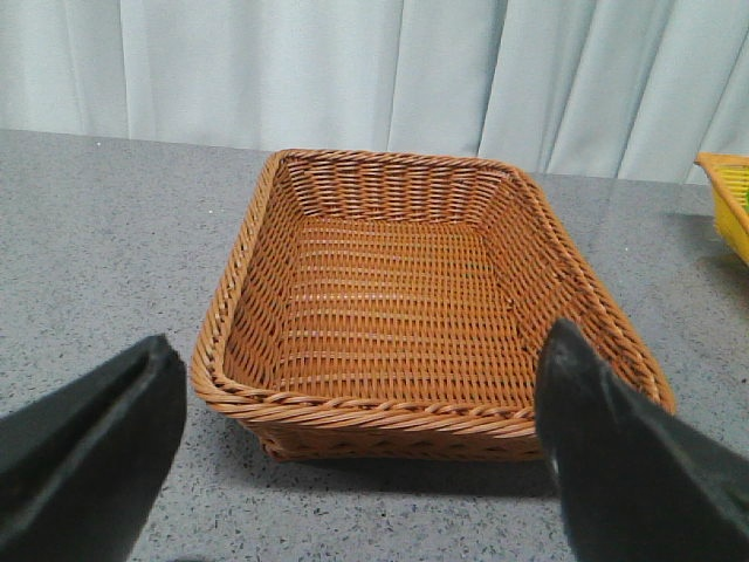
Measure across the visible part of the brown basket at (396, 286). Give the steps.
Real span ≈ 24.1 cm
Opposite edges: (211, 303), (616, 306)
Span in the image = √((616 − 211)² + (306 − 303)²) = 405 px
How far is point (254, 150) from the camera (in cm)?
71.2
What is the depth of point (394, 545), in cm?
27.6
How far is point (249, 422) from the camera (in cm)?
25.5
